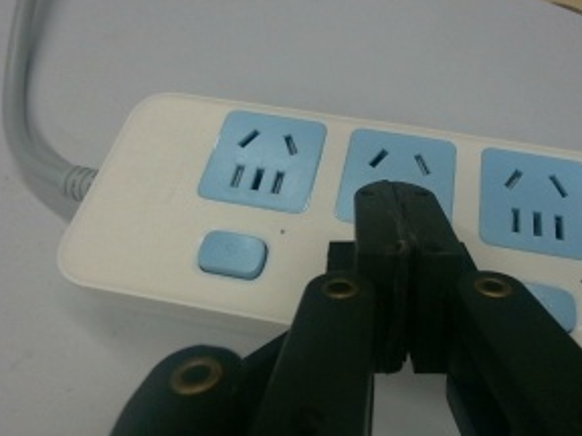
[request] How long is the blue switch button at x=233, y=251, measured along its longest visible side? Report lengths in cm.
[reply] Roughly 1.8 cm at its longest.
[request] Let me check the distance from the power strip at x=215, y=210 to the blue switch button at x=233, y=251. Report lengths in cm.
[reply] 1.5 cm or so.
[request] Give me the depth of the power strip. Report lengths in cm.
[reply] 12.8 cm.
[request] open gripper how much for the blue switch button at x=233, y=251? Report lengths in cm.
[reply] Just about 1.2 cm.
